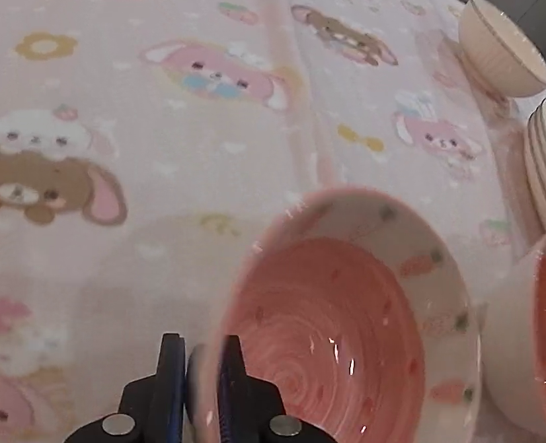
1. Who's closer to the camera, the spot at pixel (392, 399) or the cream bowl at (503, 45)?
spot at pixel (392, 399)
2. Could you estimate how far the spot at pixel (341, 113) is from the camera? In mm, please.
247
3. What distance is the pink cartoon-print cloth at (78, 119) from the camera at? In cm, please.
17.6
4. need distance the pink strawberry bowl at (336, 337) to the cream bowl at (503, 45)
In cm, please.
30.9
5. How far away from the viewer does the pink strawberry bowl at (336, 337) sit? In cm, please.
15.7
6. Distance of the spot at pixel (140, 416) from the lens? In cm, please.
7.7
